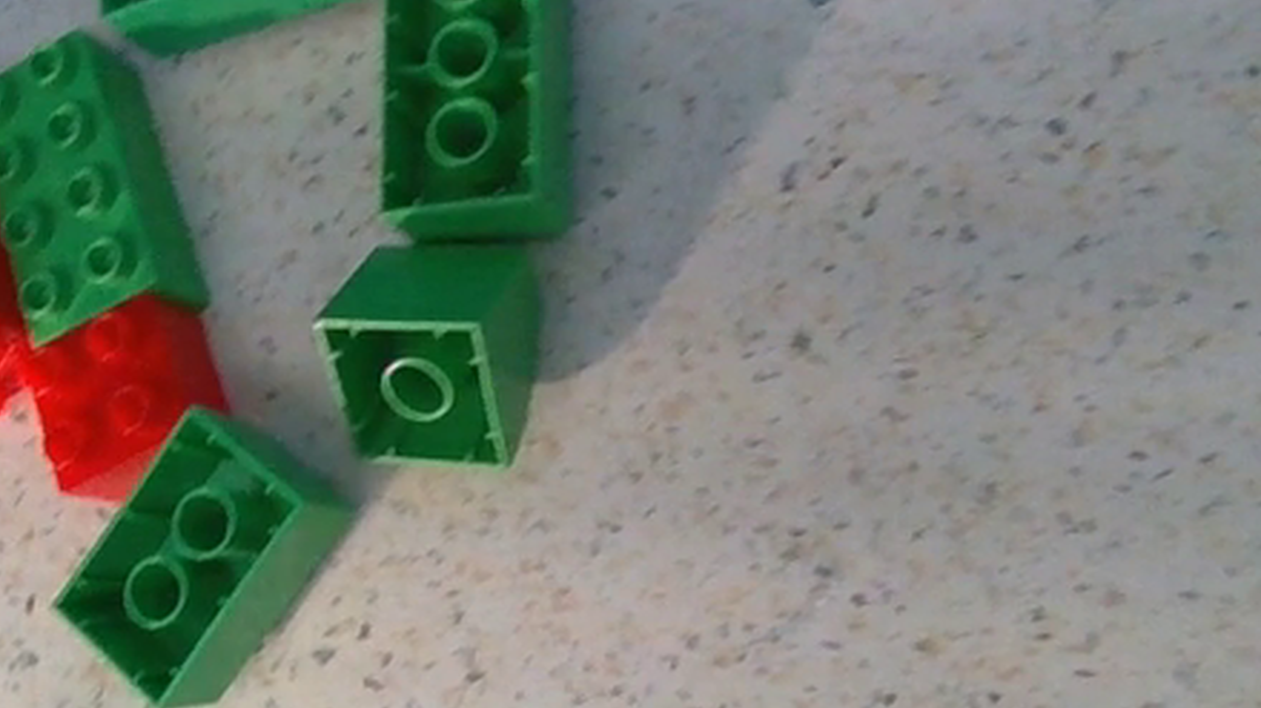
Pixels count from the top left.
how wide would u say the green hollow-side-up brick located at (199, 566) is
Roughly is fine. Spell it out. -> Four centimetres.
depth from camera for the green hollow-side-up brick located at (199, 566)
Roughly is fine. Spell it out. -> Twenty-one centimetres.
